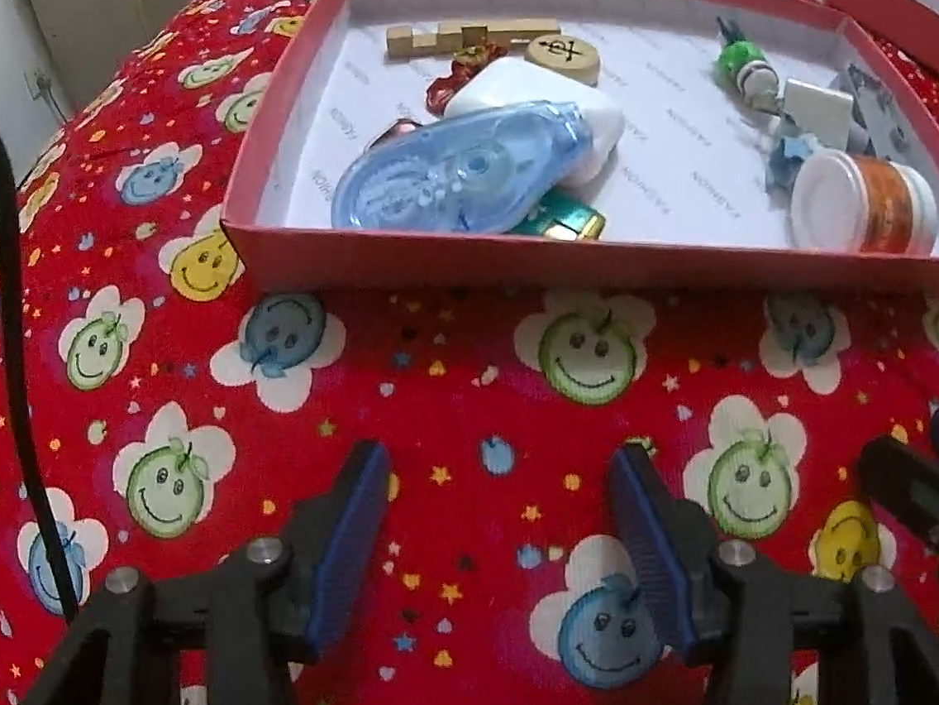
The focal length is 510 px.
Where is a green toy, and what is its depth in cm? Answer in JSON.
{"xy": [741, 59], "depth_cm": 18.1}
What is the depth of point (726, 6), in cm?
21.0
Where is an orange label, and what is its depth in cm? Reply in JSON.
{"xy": [865, 204], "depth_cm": 11.8}
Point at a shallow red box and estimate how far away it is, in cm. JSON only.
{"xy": [600, 256], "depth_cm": 12.0}
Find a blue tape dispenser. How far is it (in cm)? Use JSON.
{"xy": [451, 171], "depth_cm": 13.6}
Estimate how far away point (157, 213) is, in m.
0.157
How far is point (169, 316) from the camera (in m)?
0.139
